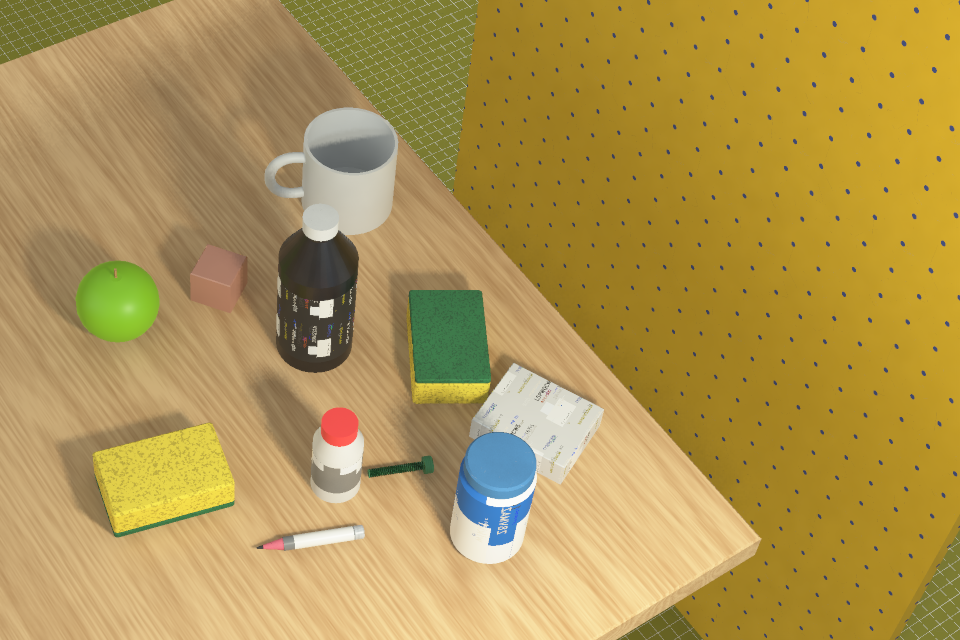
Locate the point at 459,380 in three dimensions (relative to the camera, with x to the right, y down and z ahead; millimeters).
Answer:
(-18, 52, 1592)

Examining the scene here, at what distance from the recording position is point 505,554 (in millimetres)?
1509

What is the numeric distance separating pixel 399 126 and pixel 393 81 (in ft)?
0.340

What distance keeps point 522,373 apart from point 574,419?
2.53 inches

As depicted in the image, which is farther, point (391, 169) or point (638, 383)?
point (638, 383)

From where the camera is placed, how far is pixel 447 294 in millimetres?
1650

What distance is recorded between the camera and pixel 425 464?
1.559 m

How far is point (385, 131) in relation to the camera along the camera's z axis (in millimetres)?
1720

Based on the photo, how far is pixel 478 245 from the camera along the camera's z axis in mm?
1739

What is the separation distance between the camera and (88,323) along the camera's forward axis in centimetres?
158.9

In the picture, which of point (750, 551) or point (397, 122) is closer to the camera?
point (750, 551)

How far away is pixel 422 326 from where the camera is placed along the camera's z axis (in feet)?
5.328

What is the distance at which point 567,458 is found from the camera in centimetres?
156.3

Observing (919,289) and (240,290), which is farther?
(919,289)

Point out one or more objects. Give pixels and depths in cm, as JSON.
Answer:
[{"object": "bottle", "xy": [316, 293], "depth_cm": 154.0}, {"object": "mug", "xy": [346, 152], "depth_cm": 176.3}]

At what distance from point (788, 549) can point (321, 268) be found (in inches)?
34.24

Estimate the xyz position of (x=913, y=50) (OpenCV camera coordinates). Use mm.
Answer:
(388, -241, 1649)

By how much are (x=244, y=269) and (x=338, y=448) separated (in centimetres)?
24.3
